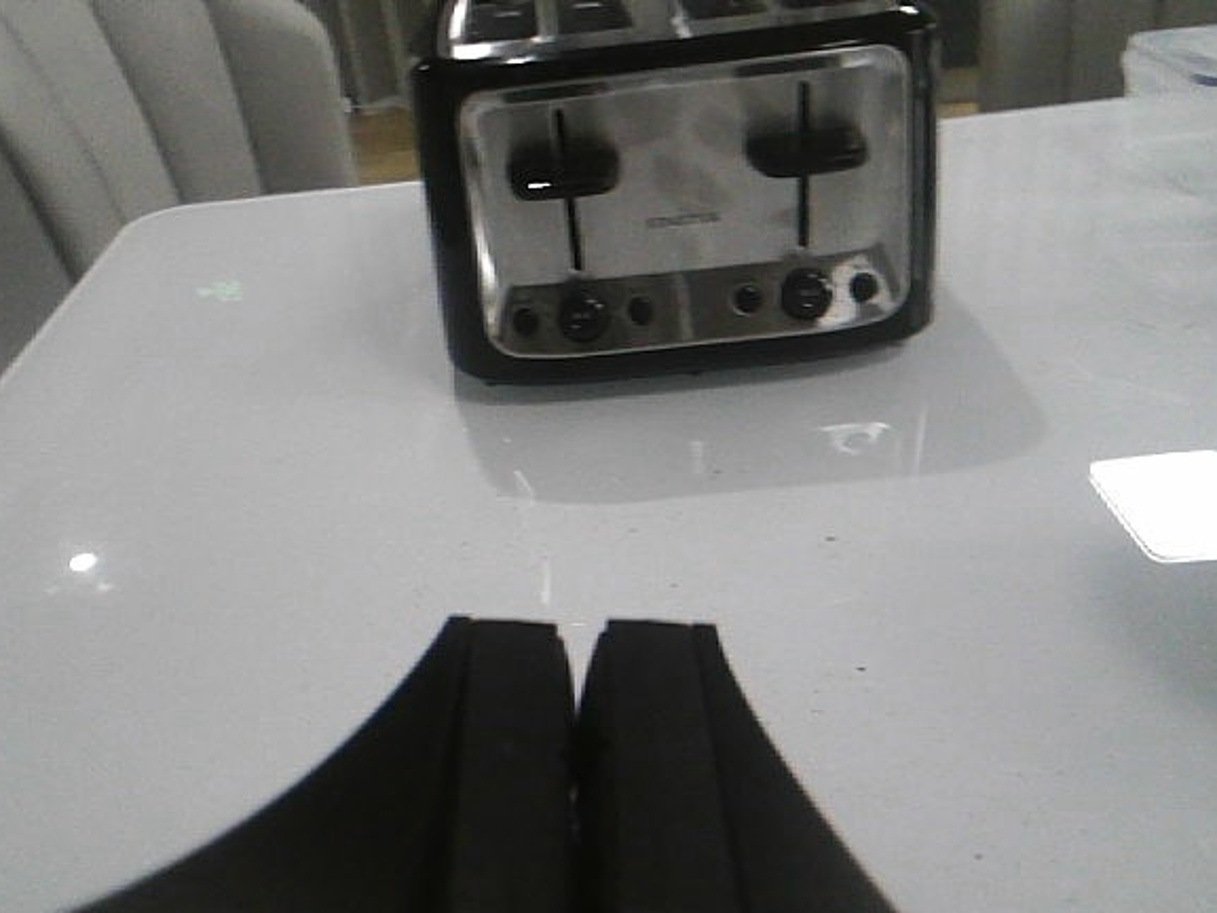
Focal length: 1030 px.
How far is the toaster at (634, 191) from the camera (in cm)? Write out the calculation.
Physical size ≈ 24.9 cm
Opposite edges: (425, 191), (934, 191)
Size in pixels = 934 - 425 = 509 px
Depth = focal length · physical size / size in pixels = 1030 · 24.9 / 509 = 50.4 cm
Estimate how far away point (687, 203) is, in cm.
51.0
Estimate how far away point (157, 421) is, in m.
0.583
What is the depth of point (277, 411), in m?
0.582
